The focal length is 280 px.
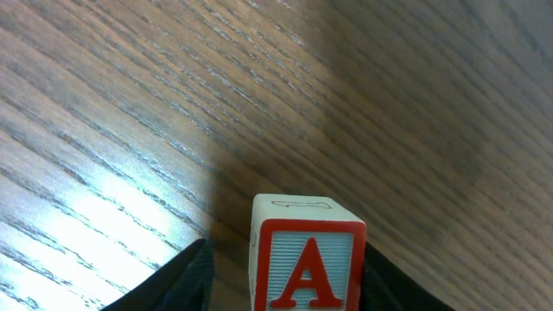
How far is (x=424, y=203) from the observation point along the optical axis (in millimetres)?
113

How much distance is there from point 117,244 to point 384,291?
8.6 centimetres

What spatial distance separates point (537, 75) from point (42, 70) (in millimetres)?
186

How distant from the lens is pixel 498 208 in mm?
119

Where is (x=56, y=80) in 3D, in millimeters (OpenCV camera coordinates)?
(-72, -24, 90)

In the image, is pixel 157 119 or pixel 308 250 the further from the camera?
pixel 157 119

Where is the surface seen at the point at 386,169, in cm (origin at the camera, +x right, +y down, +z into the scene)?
(4.2, 0.5, 11.0)

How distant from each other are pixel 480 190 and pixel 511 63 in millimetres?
54

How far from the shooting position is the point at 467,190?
0.116m

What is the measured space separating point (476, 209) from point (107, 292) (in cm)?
14.7

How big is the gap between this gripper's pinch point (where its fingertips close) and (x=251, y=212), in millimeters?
18

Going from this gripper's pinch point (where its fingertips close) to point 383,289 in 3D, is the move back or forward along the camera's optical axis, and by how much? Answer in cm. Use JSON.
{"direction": "back", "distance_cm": 3.0}

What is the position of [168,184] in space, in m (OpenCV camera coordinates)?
(-0.038, 0.010, 0.097)

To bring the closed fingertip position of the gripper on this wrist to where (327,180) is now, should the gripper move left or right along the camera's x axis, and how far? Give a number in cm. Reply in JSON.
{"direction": "right", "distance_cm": 1.9}

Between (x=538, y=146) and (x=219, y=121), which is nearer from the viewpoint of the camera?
(x=219, y=121)

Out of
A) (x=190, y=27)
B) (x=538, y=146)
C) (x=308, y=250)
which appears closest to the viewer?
(x=308, y=250)

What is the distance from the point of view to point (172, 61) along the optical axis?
0.094 meters

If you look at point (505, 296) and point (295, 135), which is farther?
point (505, 296)

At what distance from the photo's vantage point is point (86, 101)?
0.300 feet

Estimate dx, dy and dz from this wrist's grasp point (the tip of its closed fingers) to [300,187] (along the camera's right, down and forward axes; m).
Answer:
(0.009, -0.022, 0.010)

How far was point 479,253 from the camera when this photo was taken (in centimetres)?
12.0

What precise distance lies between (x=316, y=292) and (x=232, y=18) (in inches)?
3.56

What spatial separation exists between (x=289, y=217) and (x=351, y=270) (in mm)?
23

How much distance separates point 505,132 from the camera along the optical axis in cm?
11.6

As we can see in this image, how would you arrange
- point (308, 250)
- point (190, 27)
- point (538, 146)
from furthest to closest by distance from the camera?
point (538, 146), point (190, 27), point (308, 250)

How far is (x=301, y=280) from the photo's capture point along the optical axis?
0.074m

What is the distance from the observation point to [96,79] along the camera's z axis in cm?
9.1
